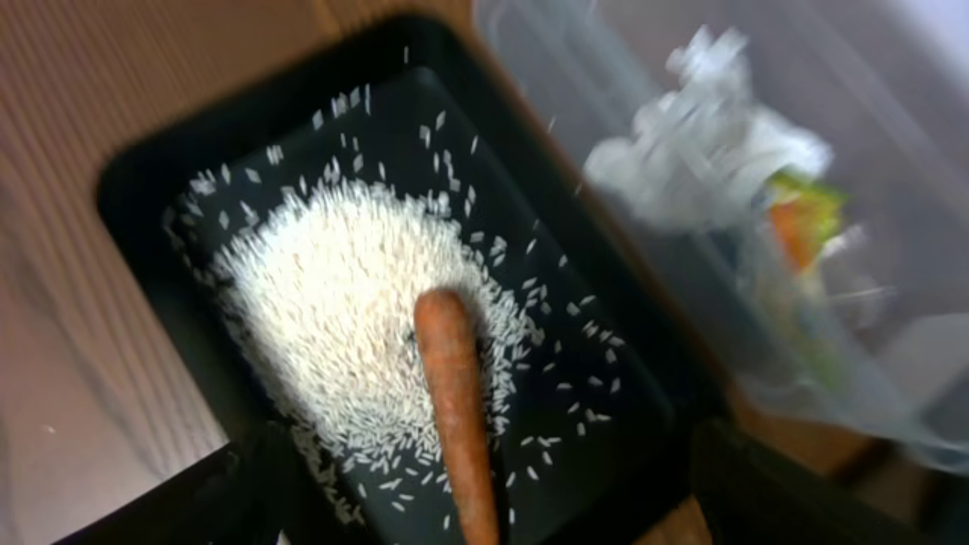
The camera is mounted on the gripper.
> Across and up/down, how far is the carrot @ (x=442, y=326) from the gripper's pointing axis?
Aligning the claw with the carrot @ (x=442, y=326) in gripper coordinates takes 2.1 cm to the left and 5.0 cm down.
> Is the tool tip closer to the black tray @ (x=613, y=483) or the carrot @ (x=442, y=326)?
The carrot, it's closer.
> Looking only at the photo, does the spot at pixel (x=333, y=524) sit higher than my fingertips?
No.
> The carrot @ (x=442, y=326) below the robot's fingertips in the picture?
No.
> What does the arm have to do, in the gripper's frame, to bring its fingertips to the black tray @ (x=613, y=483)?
Move 6.3 cm to the right, 13.0 cm down and 10.4 cm forward.
